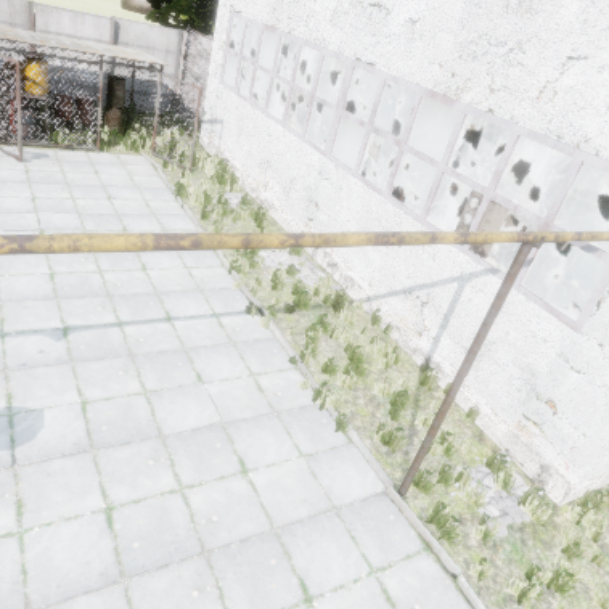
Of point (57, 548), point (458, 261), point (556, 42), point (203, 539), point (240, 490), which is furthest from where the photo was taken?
point (458, 261)

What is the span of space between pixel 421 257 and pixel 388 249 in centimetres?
109

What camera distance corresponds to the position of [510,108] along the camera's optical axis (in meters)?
8.91

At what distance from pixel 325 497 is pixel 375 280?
19.5 ft

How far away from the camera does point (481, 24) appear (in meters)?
9.25

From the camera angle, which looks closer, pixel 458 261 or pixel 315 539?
pixel 315 539

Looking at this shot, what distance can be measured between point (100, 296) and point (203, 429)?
4.13 meters

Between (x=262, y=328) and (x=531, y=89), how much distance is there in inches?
264

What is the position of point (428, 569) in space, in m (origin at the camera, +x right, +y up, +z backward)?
(1.68, -3.62, -7.19)

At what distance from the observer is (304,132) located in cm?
1453

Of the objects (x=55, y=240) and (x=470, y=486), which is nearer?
(x=55, y=240)

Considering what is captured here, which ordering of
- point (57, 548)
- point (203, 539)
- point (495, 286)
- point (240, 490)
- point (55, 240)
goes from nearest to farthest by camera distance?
point (55, 240), point (57, 548), point (203, 539), point (240, 490), point (495, 286)

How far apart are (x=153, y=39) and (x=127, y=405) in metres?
18.9

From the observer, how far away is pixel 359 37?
39.8 feet

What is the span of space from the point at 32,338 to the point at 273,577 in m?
5.84

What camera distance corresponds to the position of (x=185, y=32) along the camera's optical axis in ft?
72.2

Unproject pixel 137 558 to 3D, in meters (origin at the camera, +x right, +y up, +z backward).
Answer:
(-2.04, -3.09, -6.31)

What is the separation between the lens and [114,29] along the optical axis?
67.7ft

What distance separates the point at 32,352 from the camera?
28.7ft

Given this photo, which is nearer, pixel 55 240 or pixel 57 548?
pixel 55 240

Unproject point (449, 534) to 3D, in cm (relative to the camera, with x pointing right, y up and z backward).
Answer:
(208, -331, -758)

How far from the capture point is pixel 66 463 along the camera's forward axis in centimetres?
714

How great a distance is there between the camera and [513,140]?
29.4 feet
